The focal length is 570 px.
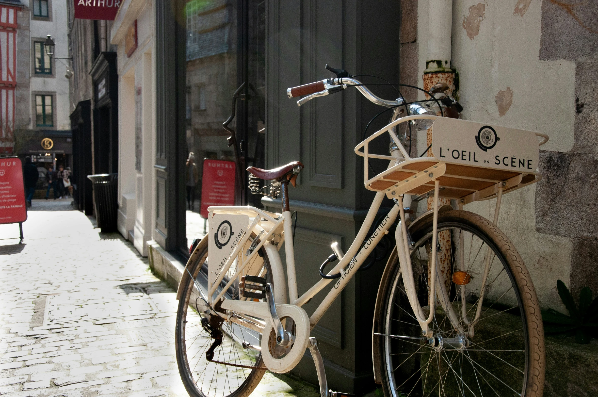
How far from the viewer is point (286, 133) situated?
3756 millimetres

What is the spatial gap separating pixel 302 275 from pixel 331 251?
0.35 metres

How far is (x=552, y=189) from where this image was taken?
2564mm

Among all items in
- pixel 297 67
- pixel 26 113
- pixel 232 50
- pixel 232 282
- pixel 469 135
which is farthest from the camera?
pixel 26 113

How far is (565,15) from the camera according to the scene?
2.48m

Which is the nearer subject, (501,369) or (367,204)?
(501,369)

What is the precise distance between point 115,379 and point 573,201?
2.91 m

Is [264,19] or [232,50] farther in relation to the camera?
[232,50]

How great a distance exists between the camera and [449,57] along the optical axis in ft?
9.69

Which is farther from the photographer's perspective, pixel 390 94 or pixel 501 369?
pixel 390 94

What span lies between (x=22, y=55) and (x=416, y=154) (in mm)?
39665

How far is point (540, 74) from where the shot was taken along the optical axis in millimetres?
2592

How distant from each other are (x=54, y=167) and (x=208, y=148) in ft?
114

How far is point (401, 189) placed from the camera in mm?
2158

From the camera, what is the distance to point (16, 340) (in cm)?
449

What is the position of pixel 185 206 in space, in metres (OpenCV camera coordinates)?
(-1.45, 0.11, 7.29)

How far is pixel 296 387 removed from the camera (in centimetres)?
350

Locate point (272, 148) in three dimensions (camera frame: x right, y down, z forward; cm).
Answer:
(-18, -34, 396)

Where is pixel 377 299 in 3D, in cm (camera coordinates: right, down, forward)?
(33, 43, 242)

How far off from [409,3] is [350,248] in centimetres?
156

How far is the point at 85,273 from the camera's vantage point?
7285 mm

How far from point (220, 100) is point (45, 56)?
36.6m

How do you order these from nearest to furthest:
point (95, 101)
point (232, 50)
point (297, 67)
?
point (297, 67), point (232, 50), point (95, 101)
